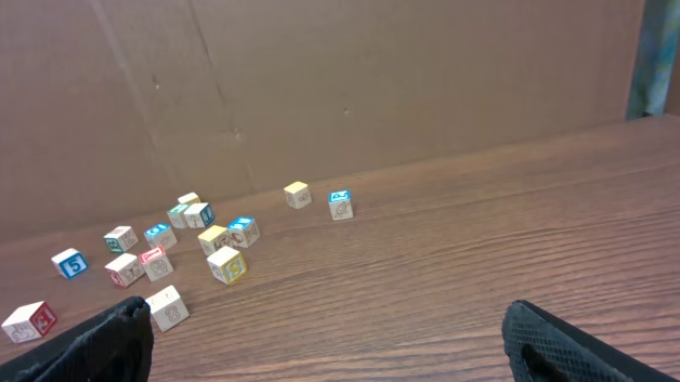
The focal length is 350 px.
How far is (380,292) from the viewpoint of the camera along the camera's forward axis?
35.2cm

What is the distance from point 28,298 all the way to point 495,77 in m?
0.760

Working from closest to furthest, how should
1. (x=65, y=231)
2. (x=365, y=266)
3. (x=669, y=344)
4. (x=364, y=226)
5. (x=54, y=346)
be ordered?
(x=54, y=346) < (x=669, y=344) < (x=365, y=266) < (x=364, y=226) < (x=65, y=231)

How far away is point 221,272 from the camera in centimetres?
40.8

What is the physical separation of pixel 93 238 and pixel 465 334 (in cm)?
63.0

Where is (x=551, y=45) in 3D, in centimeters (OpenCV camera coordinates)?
(32.5, -22.3, 53.7)

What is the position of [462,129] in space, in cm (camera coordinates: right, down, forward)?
(20.9, -10.5, 59.7)

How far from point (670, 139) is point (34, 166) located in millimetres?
1037

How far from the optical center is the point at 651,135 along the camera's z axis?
0.526 m

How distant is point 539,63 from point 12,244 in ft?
3.302

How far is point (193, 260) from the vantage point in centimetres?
48.0

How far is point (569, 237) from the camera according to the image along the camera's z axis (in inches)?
14.44

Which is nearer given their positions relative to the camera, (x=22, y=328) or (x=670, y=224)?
(x=670, y=224)

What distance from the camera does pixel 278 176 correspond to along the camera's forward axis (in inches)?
25.02

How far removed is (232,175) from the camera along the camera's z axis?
63.4 cm

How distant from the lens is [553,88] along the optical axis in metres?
0.566

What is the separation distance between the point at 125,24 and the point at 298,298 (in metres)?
0.482

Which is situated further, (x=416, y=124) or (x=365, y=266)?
(x=416, y=124)

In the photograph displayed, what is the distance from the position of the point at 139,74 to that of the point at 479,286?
57.2 centimetres

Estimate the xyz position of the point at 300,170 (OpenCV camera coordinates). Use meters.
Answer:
(-0.071, -0.037, 0.630)

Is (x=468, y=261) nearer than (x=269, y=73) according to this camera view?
Yes

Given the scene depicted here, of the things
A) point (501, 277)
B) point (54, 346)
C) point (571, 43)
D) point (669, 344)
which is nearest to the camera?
point (54, 346)

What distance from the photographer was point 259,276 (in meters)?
0.417
